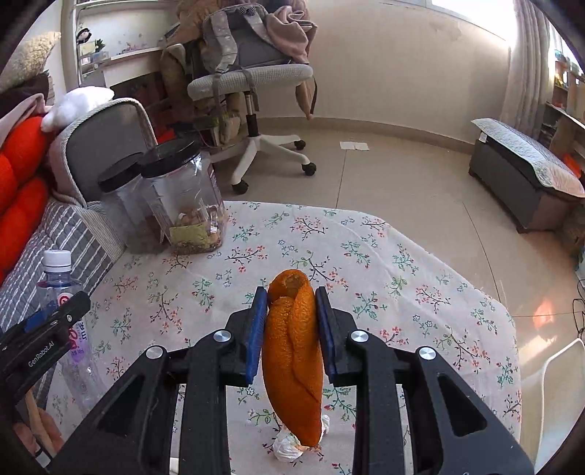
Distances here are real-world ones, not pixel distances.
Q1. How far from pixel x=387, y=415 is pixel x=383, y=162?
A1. 1225 millimetres

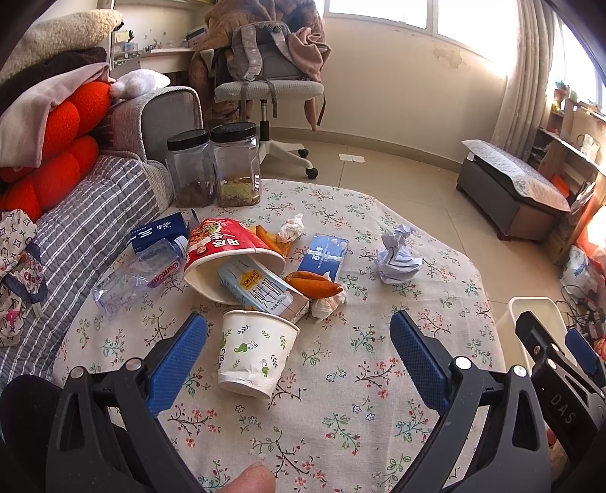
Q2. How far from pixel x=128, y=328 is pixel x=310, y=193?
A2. 447 millimetres

